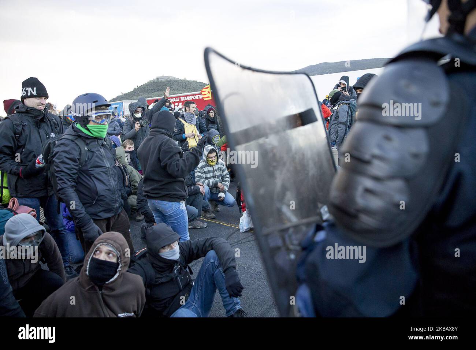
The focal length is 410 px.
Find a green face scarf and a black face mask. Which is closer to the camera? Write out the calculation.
Green face scarf: at (95, 130), depth ≈ 266.0 cm
Black face mask: at (101, 271), depth ≈ 214.4 cm
Compare the depths: 214.4 < 266.0
Closer to the camera: black face mask
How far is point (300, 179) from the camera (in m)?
1.249
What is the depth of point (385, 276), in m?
1.075
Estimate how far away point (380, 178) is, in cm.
98.0
